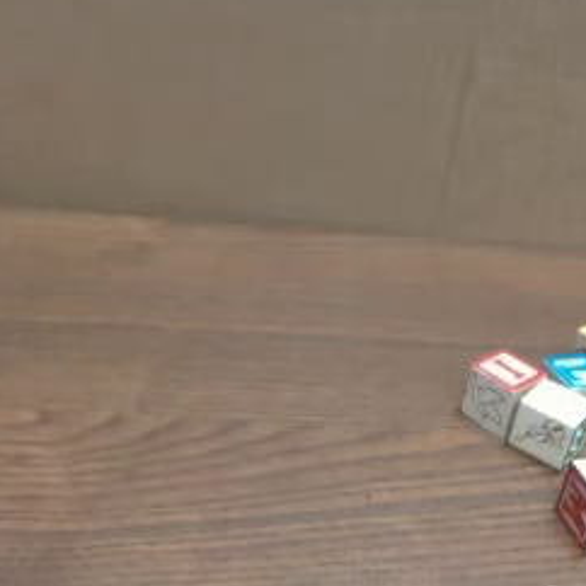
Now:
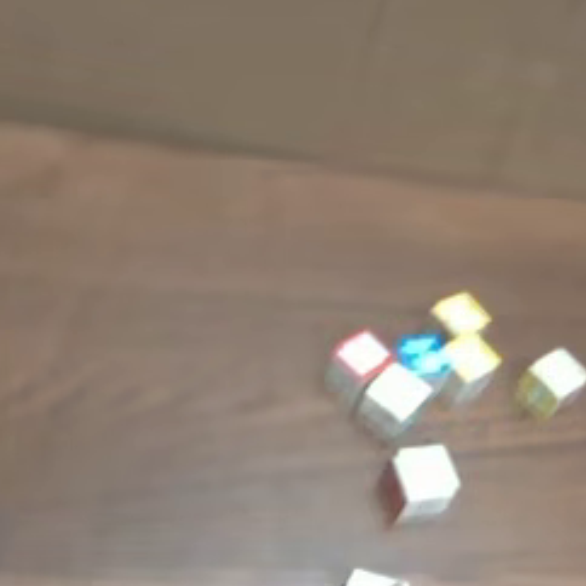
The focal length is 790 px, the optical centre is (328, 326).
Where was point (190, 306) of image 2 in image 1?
[296, 349]
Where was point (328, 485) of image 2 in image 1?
[490, 513]
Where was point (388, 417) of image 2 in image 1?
[555, 428]
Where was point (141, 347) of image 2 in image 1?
[244, 383]
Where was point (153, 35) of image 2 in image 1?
[243, 108]
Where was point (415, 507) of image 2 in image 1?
out of view
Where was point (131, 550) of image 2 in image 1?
[247, 581]
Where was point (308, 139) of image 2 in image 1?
[405, 213]
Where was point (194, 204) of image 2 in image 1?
[292, 270]
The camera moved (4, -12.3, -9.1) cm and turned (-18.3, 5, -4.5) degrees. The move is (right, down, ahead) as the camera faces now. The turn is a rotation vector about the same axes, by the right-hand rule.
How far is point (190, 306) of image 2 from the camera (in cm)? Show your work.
Same point in image 1: (296, 349)
Lens distortion: small
Corrected for the turn = (296, 349) rotated by (18.3, -5, 4.5) degrees = (232, 84)
Parallax in y = 84 - 306 = -222 px
Pixels from centre = 84 - 326 = -242 px
Depth = (focal length * move down - pixels from centre * move ahead) / parallax = (790 * (-12.3) - (-242) * (-9.1)) / (-222) = (-9717 - 2202.2) / (-222) = -11919.2 / (-222) = 53.7 cm
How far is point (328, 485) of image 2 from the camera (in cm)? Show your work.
Same point in image 1: (490, 513)
Lens distortion: small
Corrected for the turn = (490, 513) rotated by (18.3, -5, 4.5) degrees = (411, 265)
Parallax in y = 265 - 485 = -220 px
Pixels from centre = 265 - 326 = -61 px
Depth = (focal length * move down - pixels from centre * move ahead) / parallax = (790 * (-12.3) - (-61) * (-9.1)) / (-220) = (-9717 - 555.1) / (-220) = -10272.1 / (-220) = 46.7 cm
